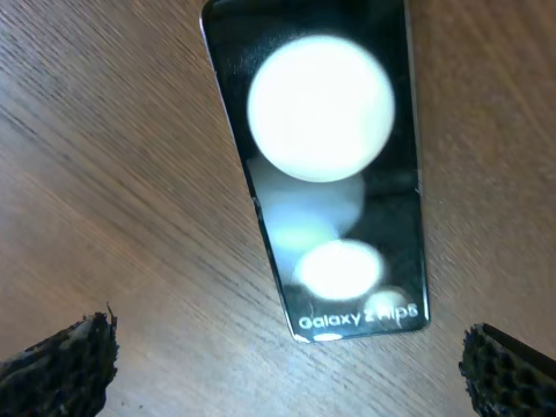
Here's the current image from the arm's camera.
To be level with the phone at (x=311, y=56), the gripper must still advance 7.5 centimeters.
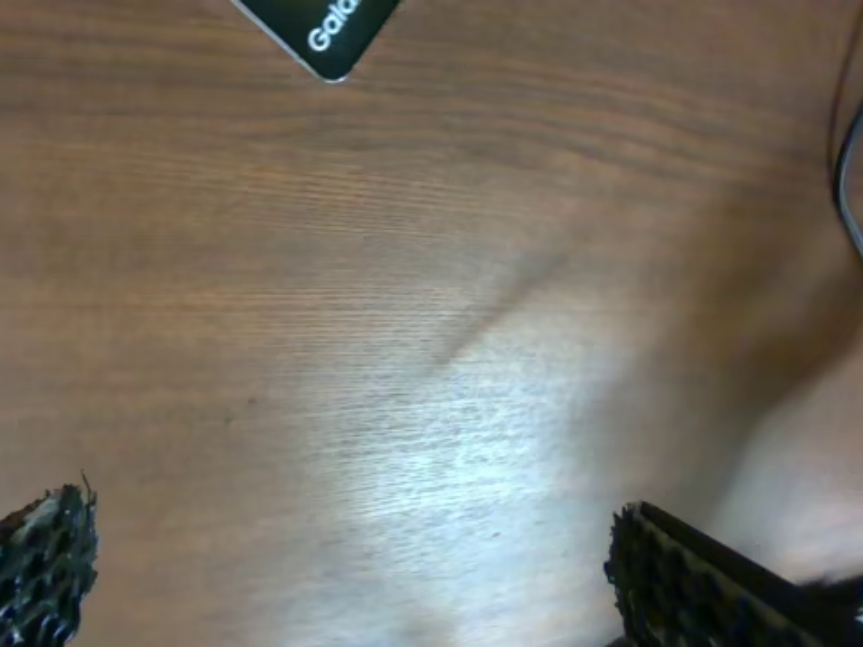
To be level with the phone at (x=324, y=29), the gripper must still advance 14.4 centimeters.
